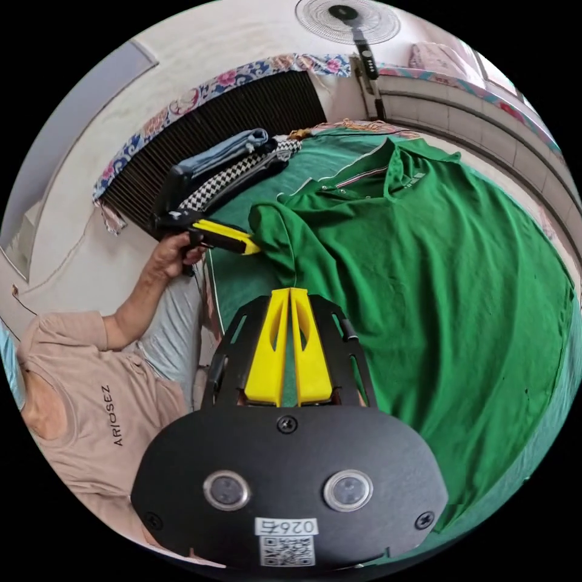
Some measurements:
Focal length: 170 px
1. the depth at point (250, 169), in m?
0.616 m or so.
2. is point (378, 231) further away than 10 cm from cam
Yes.
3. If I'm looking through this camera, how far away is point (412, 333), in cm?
Approximately 23.8 cm.
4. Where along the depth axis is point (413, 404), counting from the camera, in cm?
18.8 cm.
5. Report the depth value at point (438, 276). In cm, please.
About 24.7 cm.
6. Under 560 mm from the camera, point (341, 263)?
Yes.
